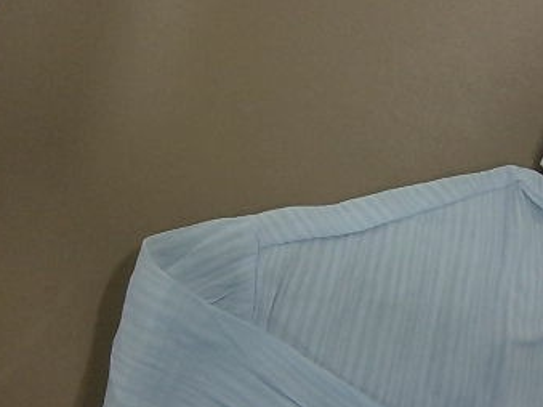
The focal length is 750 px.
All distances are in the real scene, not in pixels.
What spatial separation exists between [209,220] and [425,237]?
101 millimetres

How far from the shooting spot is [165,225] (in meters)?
0.318

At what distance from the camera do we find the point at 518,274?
351 mm

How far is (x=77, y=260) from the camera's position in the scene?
306 millimetres

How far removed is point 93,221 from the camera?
31.1 cm

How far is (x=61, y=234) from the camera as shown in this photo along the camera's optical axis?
30.7 cm

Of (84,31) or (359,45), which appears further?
(359,45)

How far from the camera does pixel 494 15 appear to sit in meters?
0.393

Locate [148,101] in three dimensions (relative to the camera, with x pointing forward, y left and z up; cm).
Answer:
(33.2, 5.4, 4.5)

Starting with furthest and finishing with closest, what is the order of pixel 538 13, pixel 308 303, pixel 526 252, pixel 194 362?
pixel 538 13
pixel 526 252
pixel 308 303
pixel 194 362

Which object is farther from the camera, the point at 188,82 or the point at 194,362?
the point at 188,82

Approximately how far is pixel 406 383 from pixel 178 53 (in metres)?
0.179

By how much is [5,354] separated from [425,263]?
181mm

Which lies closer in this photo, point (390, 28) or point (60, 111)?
point (60, 111)

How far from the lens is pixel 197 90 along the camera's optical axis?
1.113 ft

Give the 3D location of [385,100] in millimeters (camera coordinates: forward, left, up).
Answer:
(362, -56, 51)

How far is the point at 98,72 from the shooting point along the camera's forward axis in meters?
0.330

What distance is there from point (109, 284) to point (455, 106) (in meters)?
0.189

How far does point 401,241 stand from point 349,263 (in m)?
0.028

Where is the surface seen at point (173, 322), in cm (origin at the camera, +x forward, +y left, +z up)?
(30.4, 3.9, -4.8)

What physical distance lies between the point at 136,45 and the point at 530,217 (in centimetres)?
20.6

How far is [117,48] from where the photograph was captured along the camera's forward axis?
1.101 feet

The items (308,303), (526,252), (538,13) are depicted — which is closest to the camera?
(308,303)
